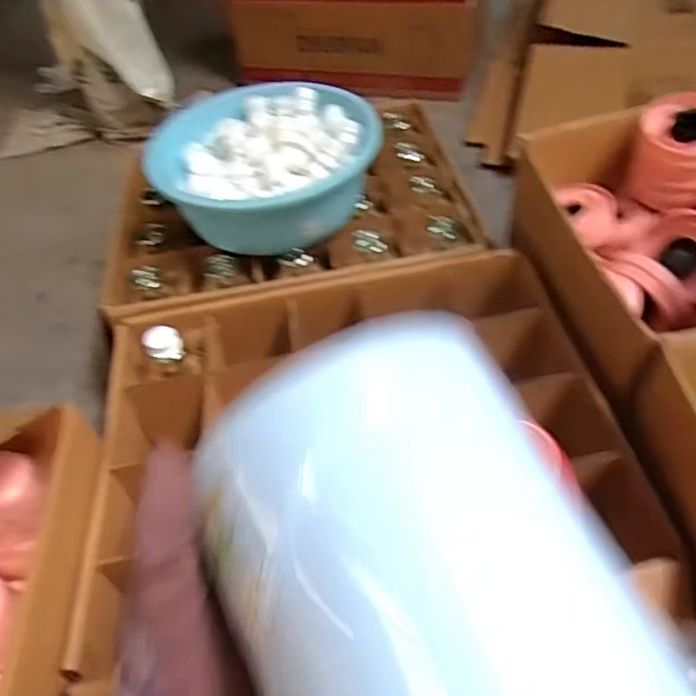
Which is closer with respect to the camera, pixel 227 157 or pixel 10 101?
pixel 227 157

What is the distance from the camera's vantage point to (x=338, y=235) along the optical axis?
102.1 centimetres

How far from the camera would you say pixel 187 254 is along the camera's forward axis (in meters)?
1.03

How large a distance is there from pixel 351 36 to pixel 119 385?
1.41 meters

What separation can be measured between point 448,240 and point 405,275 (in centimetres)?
12.8

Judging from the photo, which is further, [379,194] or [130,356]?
[379,194]

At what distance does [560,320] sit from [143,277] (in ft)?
2.08

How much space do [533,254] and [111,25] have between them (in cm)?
130.5

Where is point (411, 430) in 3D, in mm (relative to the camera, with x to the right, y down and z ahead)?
(22, 29, 214)

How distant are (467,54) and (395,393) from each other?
1.77 m

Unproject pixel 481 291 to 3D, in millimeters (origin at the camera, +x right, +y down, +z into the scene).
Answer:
(203, -86, 932)

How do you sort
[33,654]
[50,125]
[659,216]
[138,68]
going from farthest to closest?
1. [50,125]
2. [138,68]
3. [659,216]
4. [33,654]

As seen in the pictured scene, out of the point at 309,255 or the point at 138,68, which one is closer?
the point at 309,255

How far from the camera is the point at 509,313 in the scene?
95.0 cm

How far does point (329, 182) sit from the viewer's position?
951 mm

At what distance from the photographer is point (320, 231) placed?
3.198 feet

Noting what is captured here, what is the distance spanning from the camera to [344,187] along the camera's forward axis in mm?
978

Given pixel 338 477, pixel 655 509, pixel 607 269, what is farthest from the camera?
pixel 607 269

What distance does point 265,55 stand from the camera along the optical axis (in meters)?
1.88

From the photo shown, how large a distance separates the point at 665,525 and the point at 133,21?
1686 mm

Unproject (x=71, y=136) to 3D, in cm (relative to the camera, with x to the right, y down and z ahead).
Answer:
(-84.6, -64.7, 187.6)

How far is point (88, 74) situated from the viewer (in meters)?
1.66

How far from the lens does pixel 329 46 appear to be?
184.7cm
